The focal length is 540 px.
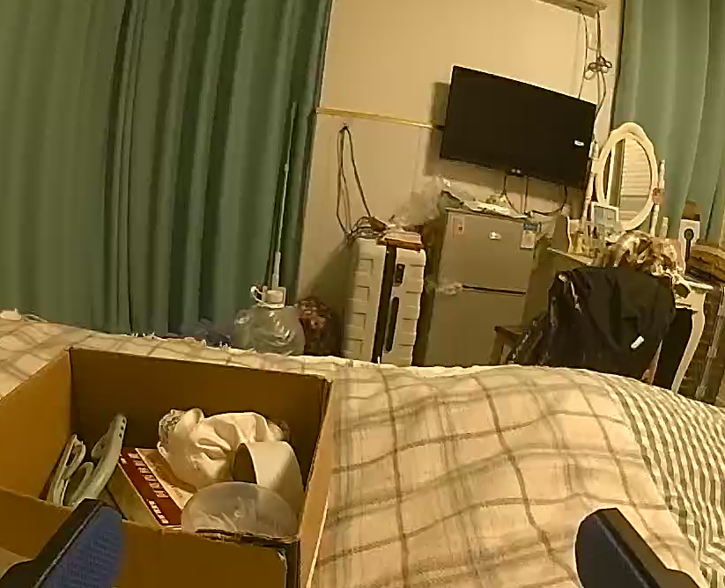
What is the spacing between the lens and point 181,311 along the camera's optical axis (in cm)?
244.8

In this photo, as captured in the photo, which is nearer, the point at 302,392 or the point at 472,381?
the point at 302,392

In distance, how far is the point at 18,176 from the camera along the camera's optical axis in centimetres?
143.5

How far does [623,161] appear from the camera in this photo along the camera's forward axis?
2.406 m

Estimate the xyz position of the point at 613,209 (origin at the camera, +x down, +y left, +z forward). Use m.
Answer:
(-0.421, -1.188, 2.372)

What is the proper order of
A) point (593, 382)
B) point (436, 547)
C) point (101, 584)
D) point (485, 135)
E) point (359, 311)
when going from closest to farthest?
point (101, 584) → point (436, 547) → point (593, 382) → point (359, 311) → point (485, 135)

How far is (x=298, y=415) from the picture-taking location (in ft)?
1.301

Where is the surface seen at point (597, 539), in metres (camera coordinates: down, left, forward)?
(0.046, -0.046, 0.089)

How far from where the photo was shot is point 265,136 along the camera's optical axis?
2.357 metres

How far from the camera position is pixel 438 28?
2.282 meters

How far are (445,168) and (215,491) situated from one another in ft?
7.471

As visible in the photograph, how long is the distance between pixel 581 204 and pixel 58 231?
229.0 cm

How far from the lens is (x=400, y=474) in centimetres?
41.8

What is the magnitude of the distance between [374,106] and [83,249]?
140.9cm

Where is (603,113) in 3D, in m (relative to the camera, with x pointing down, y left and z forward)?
(-0.921, -1.195, 2.421)

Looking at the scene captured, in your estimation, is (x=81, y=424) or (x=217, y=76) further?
(x=217, y=76)

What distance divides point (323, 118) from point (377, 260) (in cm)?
76.3

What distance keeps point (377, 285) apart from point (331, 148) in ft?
2.367

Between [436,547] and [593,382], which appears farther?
[593,382]

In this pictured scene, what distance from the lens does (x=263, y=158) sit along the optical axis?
237.4 cm

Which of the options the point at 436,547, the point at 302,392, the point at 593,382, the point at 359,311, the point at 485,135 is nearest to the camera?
the point at 436,547

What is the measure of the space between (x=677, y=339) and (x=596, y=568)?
8.311 ft

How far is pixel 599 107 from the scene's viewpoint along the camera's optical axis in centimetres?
241.5
